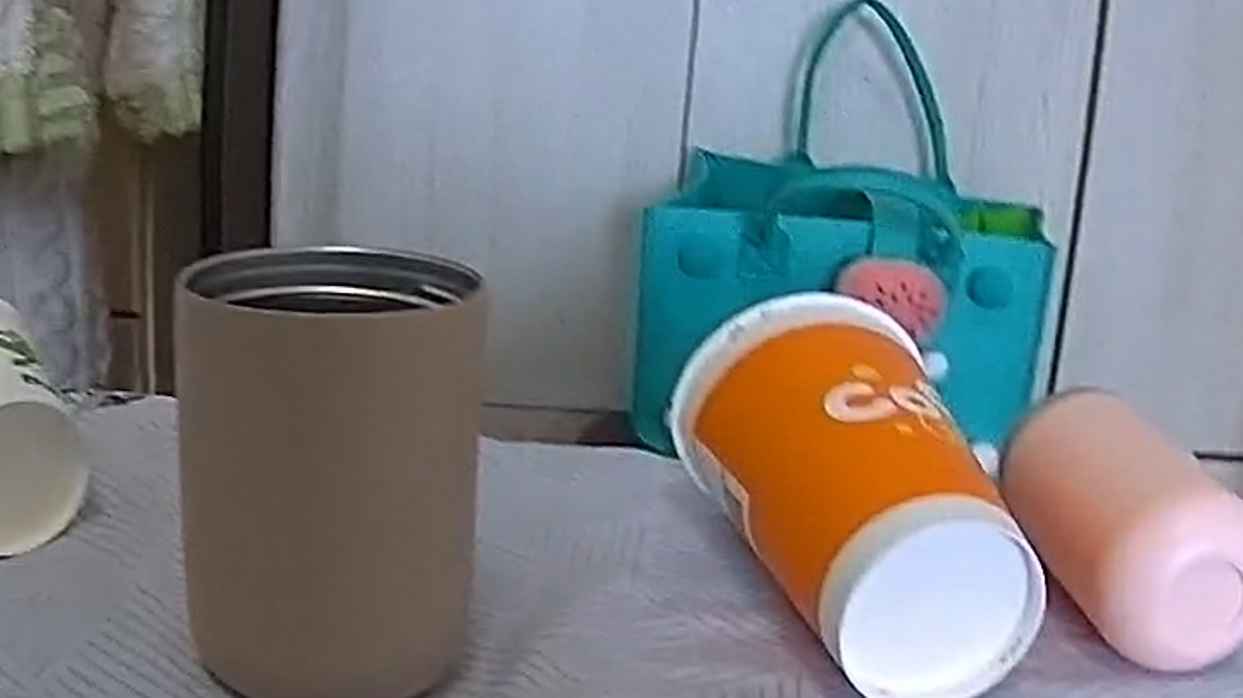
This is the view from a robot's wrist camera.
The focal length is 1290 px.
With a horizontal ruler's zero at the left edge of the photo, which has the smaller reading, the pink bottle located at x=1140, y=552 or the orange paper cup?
the orange paper cup
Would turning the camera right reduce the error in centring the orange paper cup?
yes
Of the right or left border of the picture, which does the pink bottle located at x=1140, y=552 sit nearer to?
right
